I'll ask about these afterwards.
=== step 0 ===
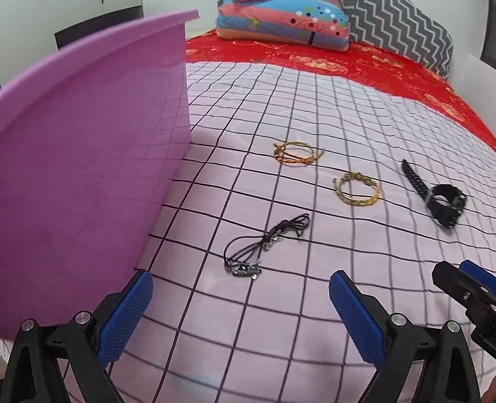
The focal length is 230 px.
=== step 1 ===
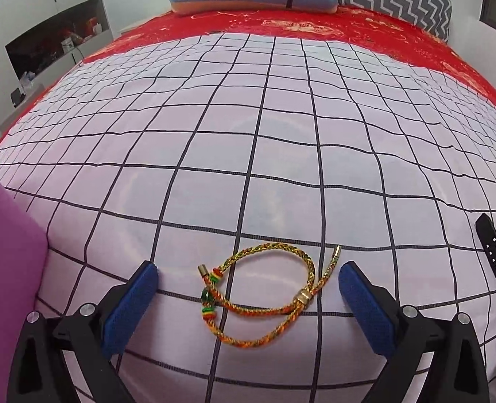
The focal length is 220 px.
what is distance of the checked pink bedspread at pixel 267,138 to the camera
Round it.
16 centimetres
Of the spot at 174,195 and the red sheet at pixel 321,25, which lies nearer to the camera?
the spot at 174,195
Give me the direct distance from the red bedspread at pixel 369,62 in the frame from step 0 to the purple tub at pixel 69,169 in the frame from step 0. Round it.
118 centimetres
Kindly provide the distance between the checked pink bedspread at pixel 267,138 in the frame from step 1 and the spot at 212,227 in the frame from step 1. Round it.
8 centimetres
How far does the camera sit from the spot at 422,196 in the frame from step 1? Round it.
13 centimetres
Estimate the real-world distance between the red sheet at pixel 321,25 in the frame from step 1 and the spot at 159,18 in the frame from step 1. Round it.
76 centimetres
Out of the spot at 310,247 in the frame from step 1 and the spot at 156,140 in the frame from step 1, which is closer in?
the spot at 310,247 in the frame from step 1
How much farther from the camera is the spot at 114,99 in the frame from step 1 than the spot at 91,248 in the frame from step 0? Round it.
10 centimetres
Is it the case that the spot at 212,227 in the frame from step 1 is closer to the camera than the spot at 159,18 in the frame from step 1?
yes
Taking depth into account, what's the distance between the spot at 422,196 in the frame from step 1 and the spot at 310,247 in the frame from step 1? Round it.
10 centimetres
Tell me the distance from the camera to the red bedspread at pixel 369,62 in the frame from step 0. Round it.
81 centimetres
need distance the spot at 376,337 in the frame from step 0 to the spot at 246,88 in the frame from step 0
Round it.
49 centimetres
